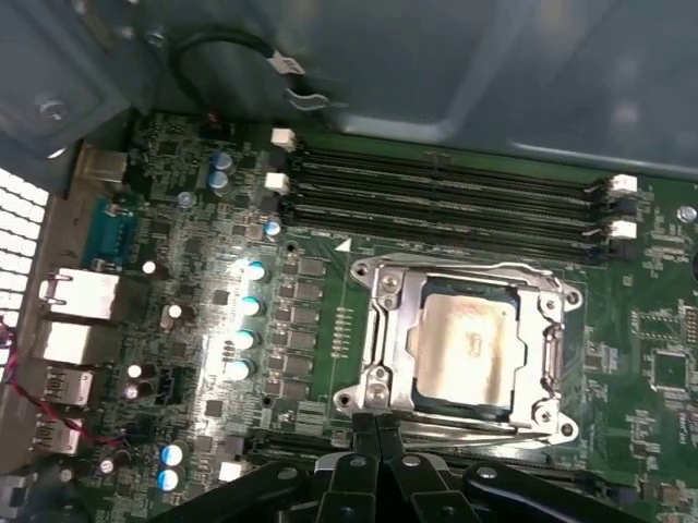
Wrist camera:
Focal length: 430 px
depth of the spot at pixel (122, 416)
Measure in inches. 6.9 in.
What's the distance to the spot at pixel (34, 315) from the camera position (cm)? 15.3 cm.
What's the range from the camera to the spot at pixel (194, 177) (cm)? 19.6 cm.
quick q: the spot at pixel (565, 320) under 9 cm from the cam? No.
